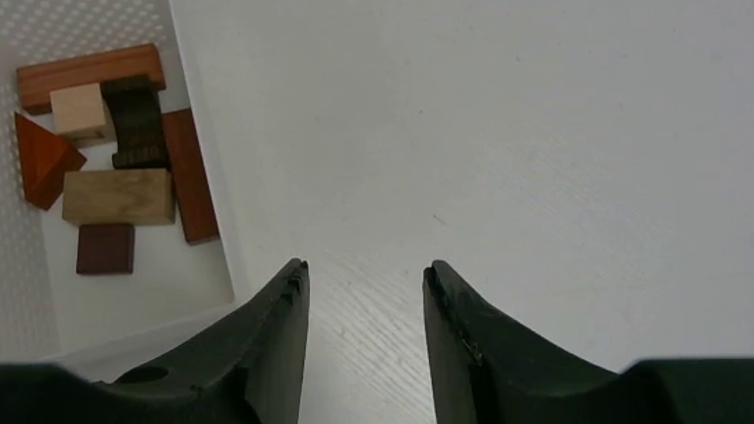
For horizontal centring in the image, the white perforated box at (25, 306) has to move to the right.
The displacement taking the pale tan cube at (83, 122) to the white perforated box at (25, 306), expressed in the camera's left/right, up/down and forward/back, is 1.3 centimetres to the left, 10.3 centimetres down and 3.6 centimetres back.
